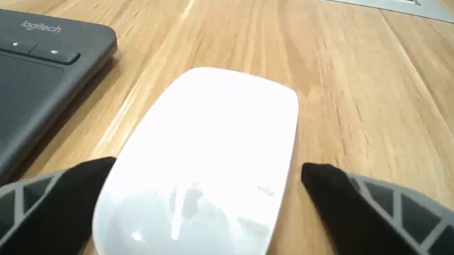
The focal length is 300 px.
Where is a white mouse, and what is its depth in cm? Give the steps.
Location: (190, 199)
Edges: (117, 157), (278, 211)
Size in pixels = √((278 − 117)² + (211 − 157)²) = 170 px
Actual size ≈ 5.6 cm
Depth = focal length × actual size / size in pixels = 300 × 5.6 / 170 = 9.9 cm
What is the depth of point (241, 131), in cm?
11.3
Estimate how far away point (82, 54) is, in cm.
15.0
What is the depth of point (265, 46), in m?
0.202
